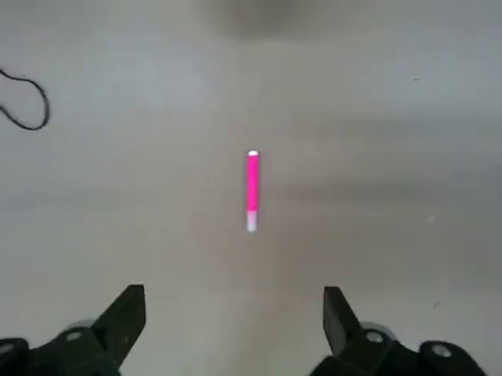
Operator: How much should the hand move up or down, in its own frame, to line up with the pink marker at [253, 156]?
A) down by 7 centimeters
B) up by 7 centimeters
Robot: B
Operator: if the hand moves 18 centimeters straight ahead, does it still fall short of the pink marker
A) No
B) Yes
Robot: B
